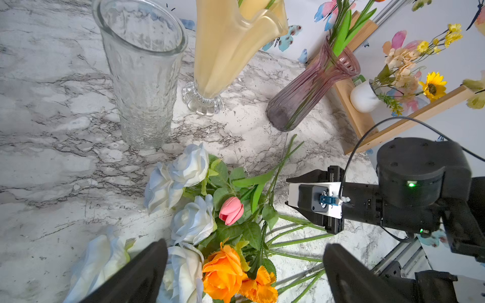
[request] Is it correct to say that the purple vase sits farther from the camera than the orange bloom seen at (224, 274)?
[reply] yes
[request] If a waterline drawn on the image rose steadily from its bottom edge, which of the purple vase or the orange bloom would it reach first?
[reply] the orange bloom
